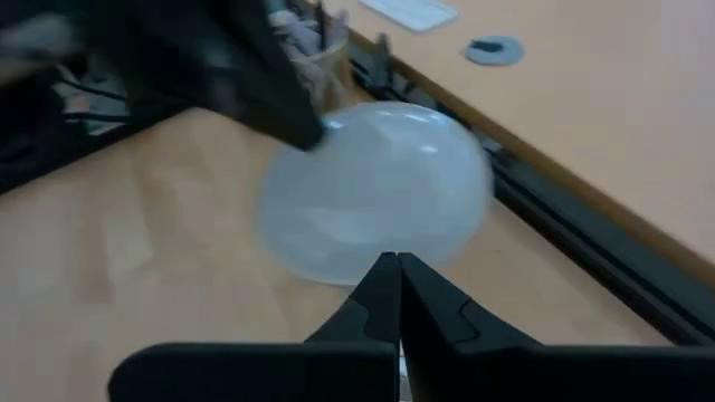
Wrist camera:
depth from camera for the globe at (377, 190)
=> ~14.0 cm.
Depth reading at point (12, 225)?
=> ~41.3 cm.
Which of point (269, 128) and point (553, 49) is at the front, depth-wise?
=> Point (269, 128).
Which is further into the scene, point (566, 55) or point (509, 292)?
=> Point (566, 55).
